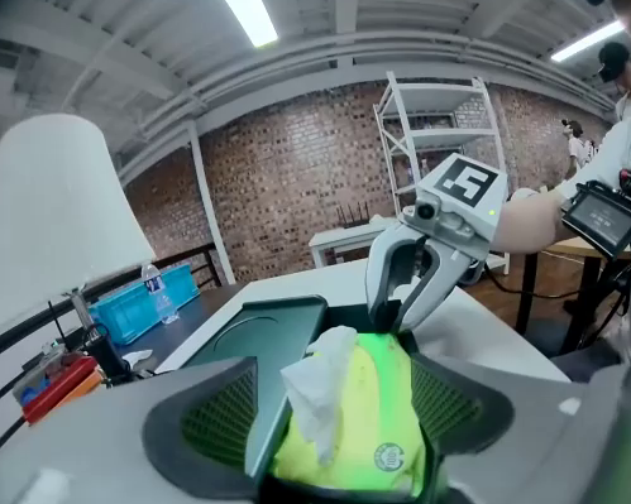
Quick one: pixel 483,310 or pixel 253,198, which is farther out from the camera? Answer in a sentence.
Between pixel 253,198 and pixel 483,310, the one lying at greater depth is pixel 253,198.

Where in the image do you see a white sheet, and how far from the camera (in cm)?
315,387, 10 cm

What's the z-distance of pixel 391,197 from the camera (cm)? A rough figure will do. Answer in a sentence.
By my estimate, pixel 391,197 is 199 cm from the camera.

